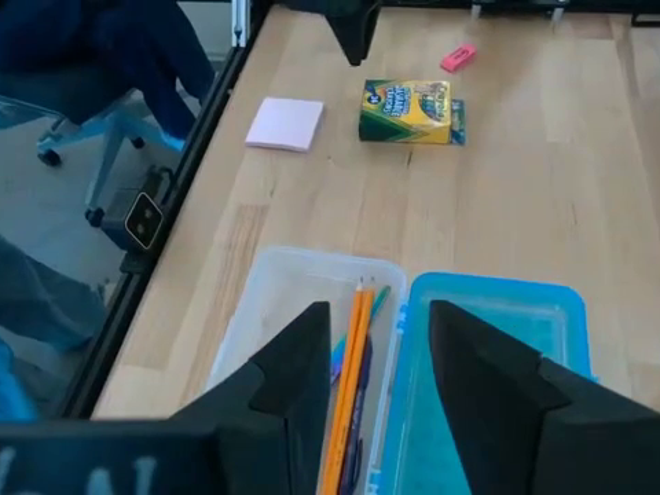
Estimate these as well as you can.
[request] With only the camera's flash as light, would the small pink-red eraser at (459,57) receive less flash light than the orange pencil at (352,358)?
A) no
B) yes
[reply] B
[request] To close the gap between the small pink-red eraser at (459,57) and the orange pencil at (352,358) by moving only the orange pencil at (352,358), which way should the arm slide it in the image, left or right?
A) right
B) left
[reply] A
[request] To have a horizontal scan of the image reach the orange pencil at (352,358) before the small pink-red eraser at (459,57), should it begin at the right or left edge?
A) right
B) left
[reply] B
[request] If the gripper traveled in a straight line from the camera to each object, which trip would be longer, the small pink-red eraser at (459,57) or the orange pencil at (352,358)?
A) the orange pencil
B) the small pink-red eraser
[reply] B
